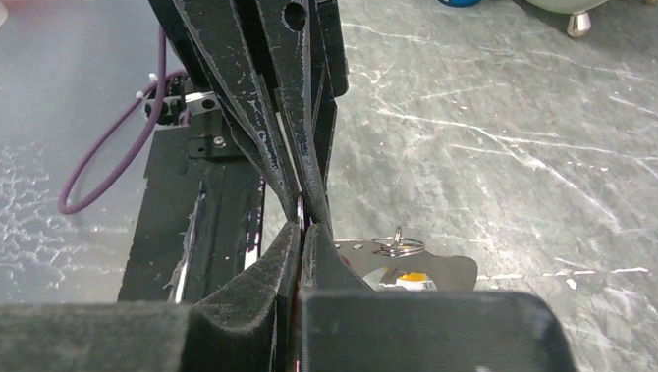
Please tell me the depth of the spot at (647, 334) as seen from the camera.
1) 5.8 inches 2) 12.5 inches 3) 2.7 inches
2
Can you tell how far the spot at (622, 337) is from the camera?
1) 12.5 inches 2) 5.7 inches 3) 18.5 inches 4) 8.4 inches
1
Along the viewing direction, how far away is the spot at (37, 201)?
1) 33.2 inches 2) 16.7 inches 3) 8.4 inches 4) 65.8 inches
2
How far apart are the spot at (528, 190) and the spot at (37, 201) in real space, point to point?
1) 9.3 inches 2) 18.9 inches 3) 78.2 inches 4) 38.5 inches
2
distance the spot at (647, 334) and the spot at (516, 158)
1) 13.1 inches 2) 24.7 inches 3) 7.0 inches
3
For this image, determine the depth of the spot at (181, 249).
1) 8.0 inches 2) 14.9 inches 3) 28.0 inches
2
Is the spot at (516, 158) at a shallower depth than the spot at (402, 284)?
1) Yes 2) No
2
